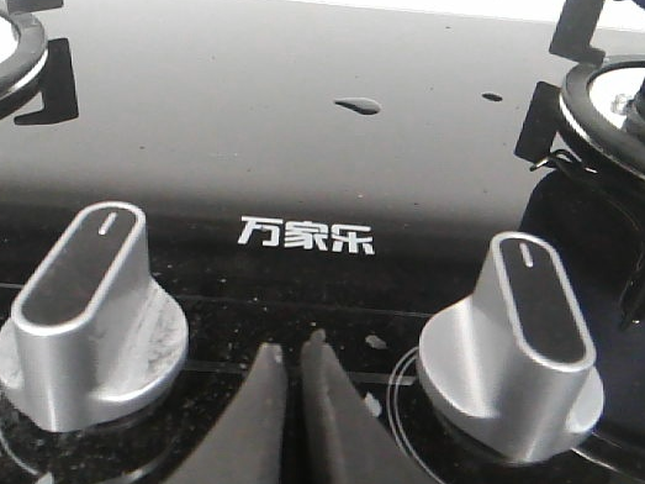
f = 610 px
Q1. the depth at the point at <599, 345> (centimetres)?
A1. 19.1

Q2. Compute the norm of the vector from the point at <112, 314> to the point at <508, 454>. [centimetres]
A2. 9.6

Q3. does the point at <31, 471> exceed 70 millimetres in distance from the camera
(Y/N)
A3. Y

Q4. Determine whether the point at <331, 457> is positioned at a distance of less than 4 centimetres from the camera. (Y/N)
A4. N

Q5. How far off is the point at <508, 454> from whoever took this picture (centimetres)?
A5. 14.6

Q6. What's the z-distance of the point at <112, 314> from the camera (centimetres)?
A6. 13.2

